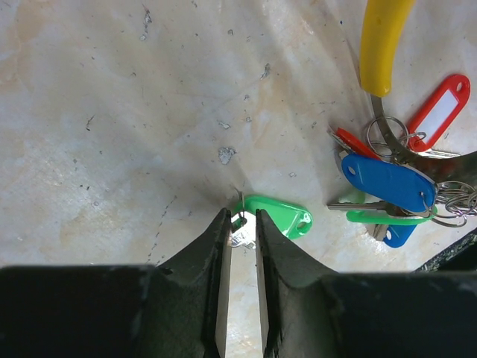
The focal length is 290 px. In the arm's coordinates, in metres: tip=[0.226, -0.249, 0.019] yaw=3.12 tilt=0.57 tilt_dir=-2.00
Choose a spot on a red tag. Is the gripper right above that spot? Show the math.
Red tag: at (436, 115)
Going straight down, the gripper lands at: (241, 212)
Offset right in the picture: about 0.115 m
Offset up in the picture: about 0.046 m
Picture right, in the arm's axes = (cos(yaw), sin(yaw)) = (cos(3.12), sin(3.12)) = (-1.000, 0.022)
Picture up, in the arm's axes = (-sin(yaw), cos(yaw)) = (-0.022, -1.000)
Move = offset right * picture right + offset up * picture up = 0.115 * (-1.000, 0.022) + 0.046 * (-0.022, -1.000) = (-0.116, -0.043) m
Goal = tip + move = (0.226, -0.249) + (-0.116, -0.043) = (0.110, -0.292) m
Length of the move = sqrt((-0.116)^2 + (-0.043)^2) = 0.124 m
Lined up (within 0.02 m)? 0.124 >= 0.02, so no
